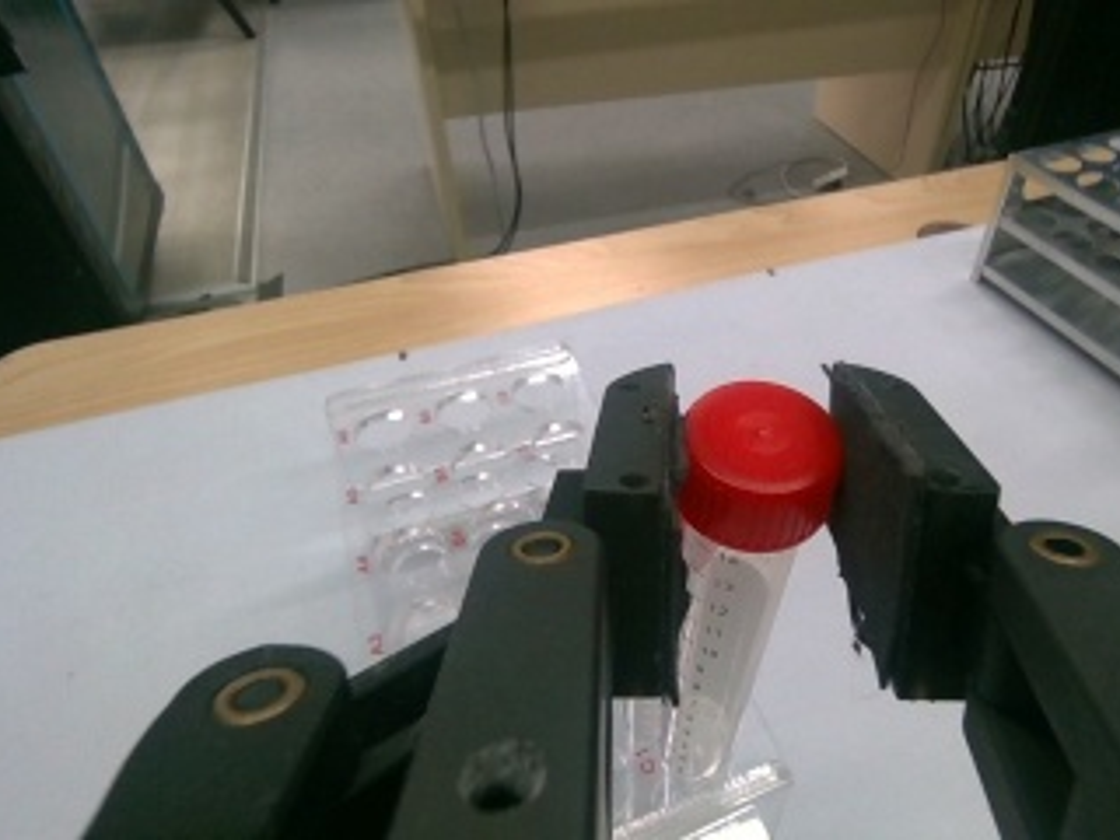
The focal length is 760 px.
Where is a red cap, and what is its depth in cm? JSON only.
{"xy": [761, 432], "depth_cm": 9.8}
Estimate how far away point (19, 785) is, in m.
0.217
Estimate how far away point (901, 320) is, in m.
0.393
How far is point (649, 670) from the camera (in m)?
0.081
